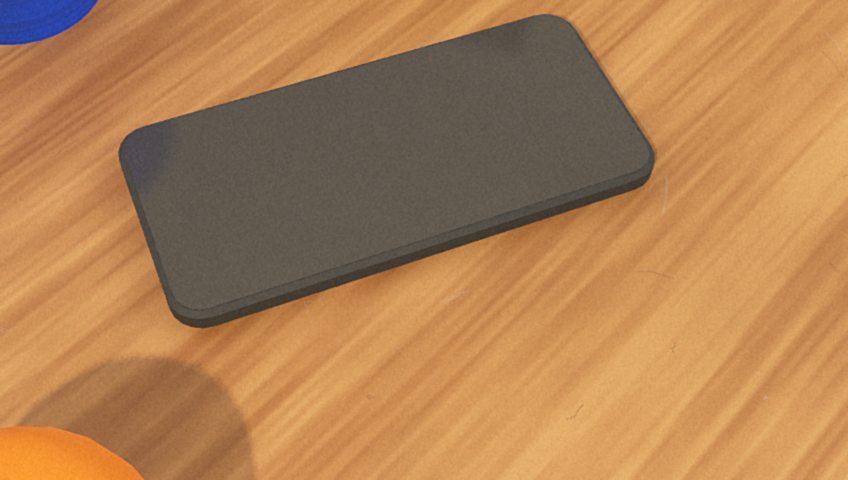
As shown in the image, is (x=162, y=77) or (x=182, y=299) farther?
(x=162, y=77)

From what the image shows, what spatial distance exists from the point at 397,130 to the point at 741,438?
13.5 centimetres

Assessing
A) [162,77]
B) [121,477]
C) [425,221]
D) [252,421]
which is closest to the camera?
[121,477]

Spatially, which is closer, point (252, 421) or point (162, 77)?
point (252, 421)

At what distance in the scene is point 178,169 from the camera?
374 mm

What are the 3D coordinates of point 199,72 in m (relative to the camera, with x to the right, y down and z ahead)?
(-0.072, -0.054, 0.407)

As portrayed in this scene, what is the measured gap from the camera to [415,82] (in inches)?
15.58

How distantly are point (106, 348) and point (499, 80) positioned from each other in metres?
0.145

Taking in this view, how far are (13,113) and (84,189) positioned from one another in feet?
0.130

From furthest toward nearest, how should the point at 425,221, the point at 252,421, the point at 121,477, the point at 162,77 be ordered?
the point at 162,77 → the point at 425,221 → the point at 252,421 → the point at 121,477

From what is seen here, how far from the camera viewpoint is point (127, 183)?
37.3 cm

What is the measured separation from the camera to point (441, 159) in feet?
1.241

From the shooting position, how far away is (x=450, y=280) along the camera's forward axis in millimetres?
363

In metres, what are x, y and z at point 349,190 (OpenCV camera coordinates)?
(-0.022, -0.014, 0.371)

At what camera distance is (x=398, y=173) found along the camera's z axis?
375 mm

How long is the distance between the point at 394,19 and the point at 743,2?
11.9 cm

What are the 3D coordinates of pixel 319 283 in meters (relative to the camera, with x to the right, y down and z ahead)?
(-0.029, 0.012, 0.355)

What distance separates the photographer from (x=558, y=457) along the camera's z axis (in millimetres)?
332

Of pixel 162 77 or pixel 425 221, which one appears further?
pixel 162 77

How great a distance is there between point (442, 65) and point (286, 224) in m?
0.077

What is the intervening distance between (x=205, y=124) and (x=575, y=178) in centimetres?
11.3

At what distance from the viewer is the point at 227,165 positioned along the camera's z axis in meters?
0.375

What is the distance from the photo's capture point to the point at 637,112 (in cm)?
40.1
